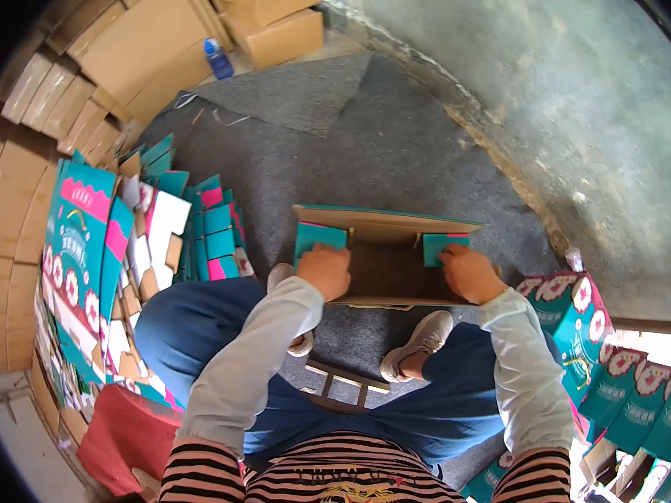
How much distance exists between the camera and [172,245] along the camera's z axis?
40.9 centimetres

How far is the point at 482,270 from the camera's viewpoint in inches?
13.05

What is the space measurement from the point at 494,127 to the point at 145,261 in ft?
3.330

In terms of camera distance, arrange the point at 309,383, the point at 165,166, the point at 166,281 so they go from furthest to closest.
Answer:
the point at 309,383 → the point at 165,166 → the point at 166,281

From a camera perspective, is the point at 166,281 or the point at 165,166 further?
the point at 165,166

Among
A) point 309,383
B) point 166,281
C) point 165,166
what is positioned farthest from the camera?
point 309,383

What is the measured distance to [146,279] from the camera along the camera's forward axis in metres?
0.417

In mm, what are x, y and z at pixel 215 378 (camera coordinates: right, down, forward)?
(-139, 141, 244)

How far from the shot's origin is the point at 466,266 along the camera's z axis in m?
0.355

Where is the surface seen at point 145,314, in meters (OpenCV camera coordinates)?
(-0.247, 0.076, 0.258)

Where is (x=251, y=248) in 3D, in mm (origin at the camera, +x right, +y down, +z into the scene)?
(-238, -11, 706)

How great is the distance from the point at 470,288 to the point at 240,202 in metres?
0.655

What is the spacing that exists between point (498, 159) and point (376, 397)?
2.833ft

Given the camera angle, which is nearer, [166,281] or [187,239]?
[166,281]

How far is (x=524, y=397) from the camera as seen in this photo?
22.3cm

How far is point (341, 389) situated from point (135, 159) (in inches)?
30.66

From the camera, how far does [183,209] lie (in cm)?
39.8

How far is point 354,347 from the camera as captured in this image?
0.674 meters

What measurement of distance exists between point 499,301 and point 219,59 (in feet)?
3.483

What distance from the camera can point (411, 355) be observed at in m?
0.600

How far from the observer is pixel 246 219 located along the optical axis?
2.403ft

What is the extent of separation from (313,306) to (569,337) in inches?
23.39
